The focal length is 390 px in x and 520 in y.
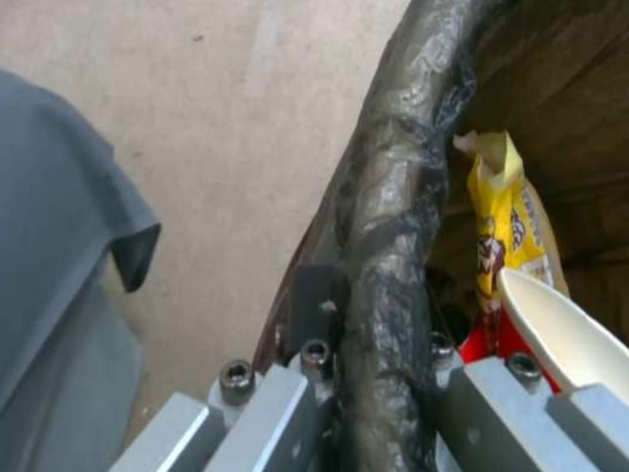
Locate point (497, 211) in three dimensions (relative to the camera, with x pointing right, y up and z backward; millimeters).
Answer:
(108, 10, -234)

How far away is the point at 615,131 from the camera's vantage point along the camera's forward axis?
22.2cm

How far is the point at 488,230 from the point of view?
0.774 ft

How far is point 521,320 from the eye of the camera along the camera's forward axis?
21.2 cm

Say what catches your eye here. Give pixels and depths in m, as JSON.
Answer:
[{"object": "yellow wrapper", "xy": [503, 221], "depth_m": 0.236}]

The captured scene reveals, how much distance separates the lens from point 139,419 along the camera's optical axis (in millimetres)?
469

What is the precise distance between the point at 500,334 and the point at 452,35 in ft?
0.493

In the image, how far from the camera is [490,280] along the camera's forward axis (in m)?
0.234

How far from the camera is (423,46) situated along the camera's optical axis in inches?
4.79

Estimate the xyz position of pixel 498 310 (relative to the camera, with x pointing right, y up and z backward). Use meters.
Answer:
(0.107, -0.033, -0.229)

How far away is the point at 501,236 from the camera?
0.237 metres

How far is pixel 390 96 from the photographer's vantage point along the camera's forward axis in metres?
0.120
